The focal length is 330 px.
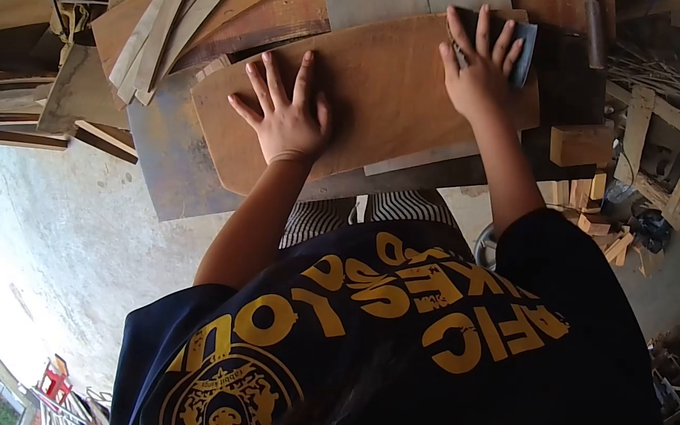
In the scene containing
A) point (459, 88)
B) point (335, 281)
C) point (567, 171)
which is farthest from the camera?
point (567, 171)

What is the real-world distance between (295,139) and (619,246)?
194.0cm

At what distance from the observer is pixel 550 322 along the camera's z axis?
0.198 m

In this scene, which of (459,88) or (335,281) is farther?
(459,88)

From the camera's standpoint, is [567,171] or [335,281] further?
[567,171]

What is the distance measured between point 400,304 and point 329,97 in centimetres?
31.3

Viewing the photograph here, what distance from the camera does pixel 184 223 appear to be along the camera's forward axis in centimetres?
149.1

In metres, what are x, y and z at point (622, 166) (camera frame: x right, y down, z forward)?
(1.337, -0.253, 1.115)

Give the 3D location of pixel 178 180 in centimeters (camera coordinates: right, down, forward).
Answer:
(-30.7, -6.2, 56.0)

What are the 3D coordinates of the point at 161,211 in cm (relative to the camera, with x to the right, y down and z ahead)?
(-36.2, -0.7, 58.2)

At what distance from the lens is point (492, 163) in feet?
1.231

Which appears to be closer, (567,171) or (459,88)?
(459,88)

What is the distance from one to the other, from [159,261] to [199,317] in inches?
65.23

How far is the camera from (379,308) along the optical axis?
19.2 centimetres

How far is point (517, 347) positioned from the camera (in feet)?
0.570

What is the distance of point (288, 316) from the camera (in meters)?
0.179

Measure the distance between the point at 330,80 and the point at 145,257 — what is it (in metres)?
1.670

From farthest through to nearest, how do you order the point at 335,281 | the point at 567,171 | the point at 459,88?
the point at 567,171, the point at 459,88, the point at 335,281

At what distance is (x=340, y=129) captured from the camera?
44.7 centimetres

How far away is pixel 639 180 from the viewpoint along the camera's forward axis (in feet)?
3.331

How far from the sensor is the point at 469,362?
0.539ft

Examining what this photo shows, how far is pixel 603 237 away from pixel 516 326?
5.299ft

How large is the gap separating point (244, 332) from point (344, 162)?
34.1cm
